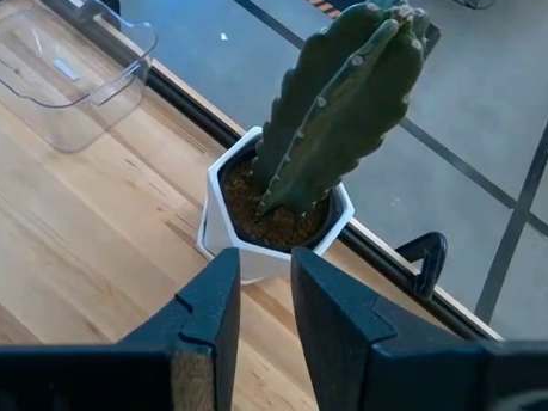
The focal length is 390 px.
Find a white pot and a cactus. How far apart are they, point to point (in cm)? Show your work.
White pot: at (264, 262), depth ≈ 35.7 cm
Cactus: at (340, 104), depth ≈ 21.1 cm
Gap across the image ≈ 11.4 cm
Depth gap = 35.7 - 21.1 = 14.6 cm
Distance = √(gap across the image² + depth gap²) = √(11.4² + 14.6²) = 18.5 cm
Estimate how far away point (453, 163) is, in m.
1.85
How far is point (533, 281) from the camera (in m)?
1.65
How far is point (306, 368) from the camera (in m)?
0.44
